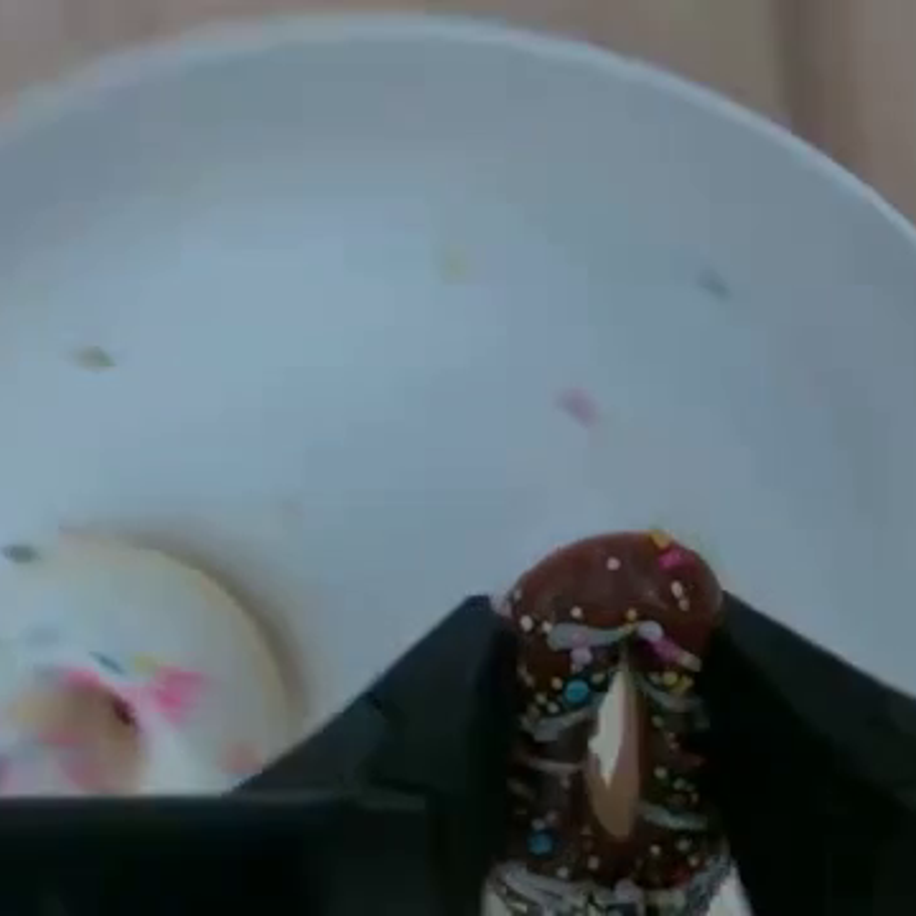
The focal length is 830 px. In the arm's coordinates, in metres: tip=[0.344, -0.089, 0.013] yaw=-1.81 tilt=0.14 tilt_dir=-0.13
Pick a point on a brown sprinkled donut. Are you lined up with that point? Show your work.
Brown sprinkled donut: at (614, 634)
Going straight down, the gripper lands at: (588, 610)
Error right in the image ~ 0.001 m
Error up in the image ~ 0.006 m, after correcting for the viewing angle (in raw pixels, the point is below the landing spot)
Image right, in the arm's axes = (cos(yaw), sin(yaw)) = (cos(-1.81), sin(-1.81)) = (-0.237, -0.972)
Image up, in the arm's axes = (-sin(yaw), cos(yaw)) = (0.972, -0.237)
Move = error right * image right + error up * image up = 0.001 * (-0.237, -0.972) + 0.006 * (0.972, -0.237) = (0.006, -0.002) m
New position = tip + move = (0.344, -0.089) + (0.006, -0.002) = (0.350, -0.091) m
Distance to move = sqrt(0.006**2 + (-0.002)**2) = 0.006 m
Lined up (within 0.02 m)? 0.006 < 0.02, so yes
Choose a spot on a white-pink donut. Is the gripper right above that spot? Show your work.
White-pink donut: at (100, 675)
Going straight down, the gripper lands at: (588, 610)
Error right in the image ~ -0.069 m
Error up in the image ~ -0.012 m
Image right, in the arm's axes = (cos(yaw), sin(yaw)) = (cos(-1.81), sin(-1.81)) = (-0.237, -0.972)
Image up, in the arm's axes = (-sin(yaw), cos(yaw)) = (0.972, -0.237)
Move = error right * image right + error up * image up = -0.069 * (-0.237, -0.972) + (-0.012) * (0.972, -0.237) = (0.005, 0.070) m
New position = tip + move = (0.344, -0.089) + (0.005, 0.070) = (0.349, -0.019) m
Distance to move = sqrt(0.005**2 + 0.070**2) = 0.070 m
Lined up (within 0.02 m)? 0.070 >= 0.02, so no
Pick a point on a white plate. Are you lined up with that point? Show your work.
White plate: at (914, 382)
Going straight down, the gripper lands at: (588, 610)
Error right in the image ~ 0.041 m
Error up in the image ~ 0.030 m
Image right, in the arm's axes = (cos(yaw), sin(yaw)) = (cos(-1.81), sin(-1.81)) = (-0.237, -0.972)
Image up, in the arm's axes = (-sin(yaw), cos(yaw)) = (0.972, -0.237)
Move = error right * image right + error up * image up = 0.041 * (-0.237, -0.972) + 0.030 * (0.972, -0.237) = (0.019, -0.047) m
New position = tip + move = (0.344, -0.089) + (0.019, -0.047) = (0.363, -0.136) m
Distance to move = sqrt(0.019**2 + (-0.047)**2) = 0.051 m
Lined up (within 0.02 m)? 0.051 >= 0.02, so no
